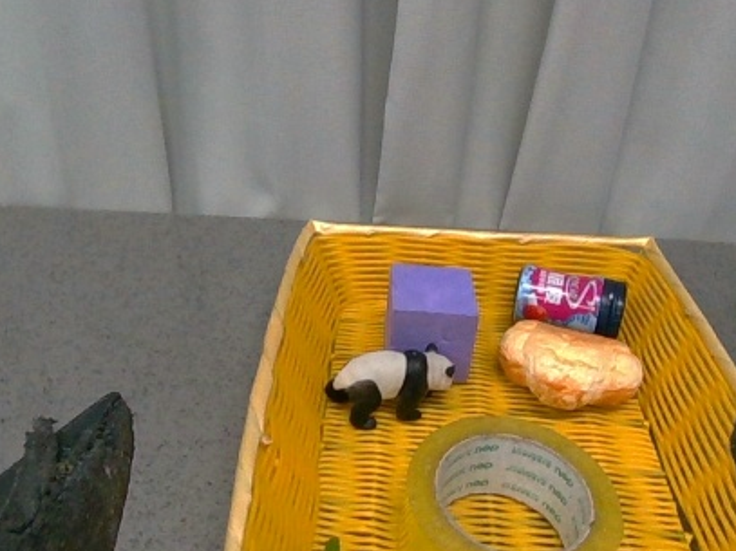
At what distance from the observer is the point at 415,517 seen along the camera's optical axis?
35.7cm

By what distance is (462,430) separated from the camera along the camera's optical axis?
0.407 m

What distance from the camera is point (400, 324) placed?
1.595 ft

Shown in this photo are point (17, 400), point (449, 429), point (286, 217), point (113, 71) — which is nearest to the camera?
point (449, 429)

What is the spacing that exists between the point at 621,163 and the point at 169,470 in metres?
0.489

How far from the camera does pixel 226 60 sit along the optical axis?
641mm

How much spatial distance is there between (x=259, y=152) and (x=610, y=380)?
38.9cm

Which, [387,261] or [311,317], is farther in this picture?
[387,261]

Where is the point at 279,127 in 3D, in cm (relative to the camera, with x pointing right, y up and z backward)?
(-8.2, 13.6, -66.5)

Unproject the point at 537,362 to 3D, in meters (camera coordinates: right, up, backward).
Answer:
(0.112, -0.057, -0.476)

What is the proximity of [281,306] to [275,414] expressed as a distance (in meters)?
0.095

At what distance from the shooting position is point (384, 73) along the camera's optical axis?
0.650 meters

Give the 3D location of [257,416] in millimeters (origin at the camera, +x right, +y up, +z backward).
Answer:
(-60, -77, -391)

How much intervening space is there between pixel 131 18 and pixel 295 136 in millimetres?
172

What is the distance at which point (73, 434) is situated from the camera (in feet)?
0.276

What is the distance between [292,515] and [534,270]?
0.274 metres

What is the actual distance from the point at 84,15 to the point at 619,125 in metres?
0.476

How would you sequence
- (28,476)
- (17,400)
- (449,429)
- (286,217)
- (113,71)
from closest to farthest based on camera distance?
1. (28,476)
2. (449,429)
3. (17,400)
4. (113,71)
5. (286,217)

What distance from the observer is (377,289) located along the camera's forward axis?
1.958 ft

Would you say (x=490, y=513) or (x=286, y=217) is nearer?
(x=490, y=513)

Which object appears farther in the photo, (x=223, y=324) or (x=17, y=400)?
(x=223, y=324)

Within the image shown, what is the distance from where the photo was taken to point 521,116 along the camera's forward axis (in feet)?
2.160

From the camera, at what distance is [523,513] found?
0.428m
